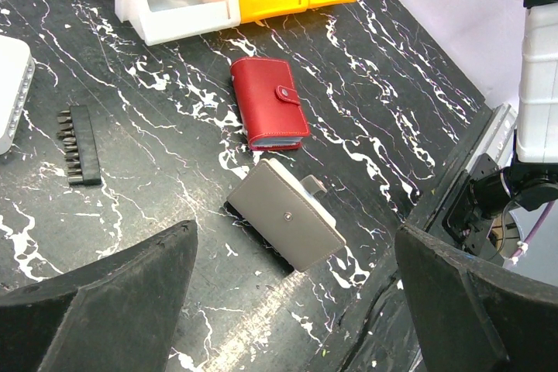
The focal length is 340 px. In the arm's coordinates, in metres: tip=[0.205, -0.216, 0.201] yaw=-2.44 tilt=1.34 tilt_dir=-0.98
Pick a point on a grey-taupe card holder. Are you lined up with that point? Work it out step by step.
Grey-taupe card holder: pixel (273, 199)
Going straight down, the gripper lands at: (202, 288)
Gap right in the image ≈ 0.041 m
Gap up in the image ≈ 0.072 m
Image right, in the arm's axes = (cos(yaw), sin(yaw)) = (cos(-2.44), sin(-2.44)) = (-0.764, -0.645)
Image up, in the arm's axes = (-sin(yaw), cos(yaw)) = (0.645, -0.764)
Move = gap right * image right + gap up * image up = 0.041 * (-0.764, -0.645) + 0.072 * (0.645, -0.764) = (0.015, -0.081) m
Goal = tip + move = (0.205, -0.216) + (0.015, -0.081) = (0.220, -0.297) m
Distance to move = sqrt(0.015^2 + (-0.081)^2) = 0.082 m
Lined up (within 0.02 m)? 0.082 >= 0.02, so no
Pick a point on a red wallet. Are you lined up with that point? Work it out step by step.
Red wallet: pixel (275, 122)
Going straight down, the gripper lands at: (202, 288)
Gap right in the image ≈ 0.049 m
Gap up in the image ≈ 0.174 m
Image right, in the arm's axes = (cos(yaw), sin(yaw)) = (cos(-2.44), sin(-2.44)) = (-0.764, -0.645)
Image up, in the arm's axes = (-sin(yaw), cos(yaw)) = (0.645, -0.764)
Move = gap right * image right + gap up * image up = 0.049 * (-0.764, -0.645) + 0.174 * (0.645, -0.764) = (0.075, -0.165) m
Goal = tip + move = (0.205, -0.216) + (0.075, -0.165) = (0.280, -0.381) m
Distance to move = sqrt(0.075^2 + (-0.165)^2) = 0.181 m
Lined up (within 0.02 m)? 0.181 >= 0.02, so no
